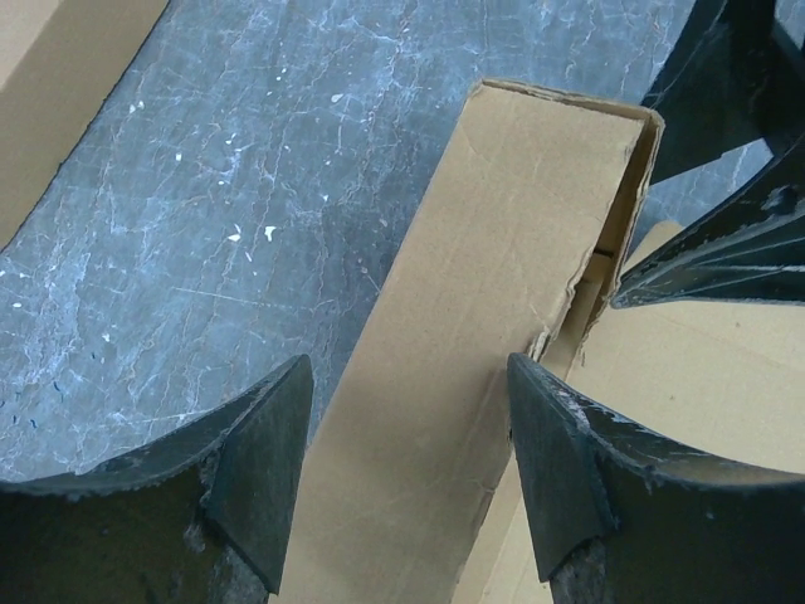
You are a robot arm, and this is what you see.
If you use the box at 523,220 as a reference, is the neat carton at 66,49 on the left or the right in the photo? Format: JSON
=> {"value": "left"}
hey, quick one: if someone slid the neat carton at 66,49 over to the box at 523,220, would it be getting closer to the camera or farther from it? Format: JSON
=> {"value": "closer"}
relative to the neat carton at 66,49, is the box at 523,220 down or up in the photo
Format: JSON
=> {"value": "down"}
